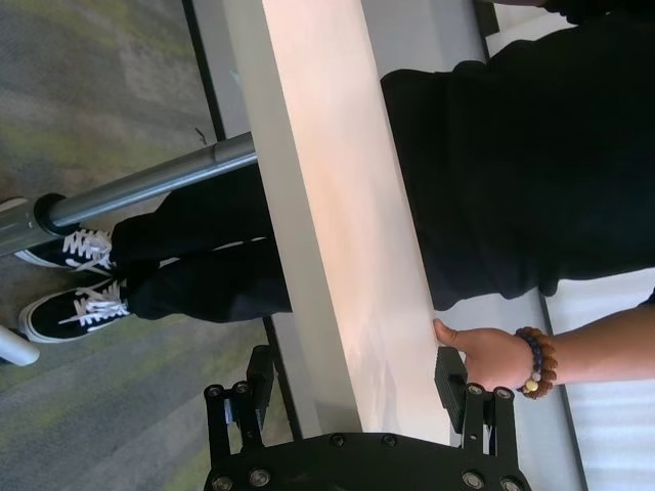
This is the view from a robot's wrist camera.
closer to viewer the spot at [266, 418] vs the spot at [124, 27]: the spot at [124, 27]
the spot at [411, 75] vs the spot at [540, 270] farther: the spot at [411, 75]
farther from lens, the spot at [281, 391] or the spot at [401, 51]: the spot at [281, 391]
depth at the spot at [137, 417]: 0.98 m
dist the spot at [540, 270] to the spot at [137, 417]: 0.96 m
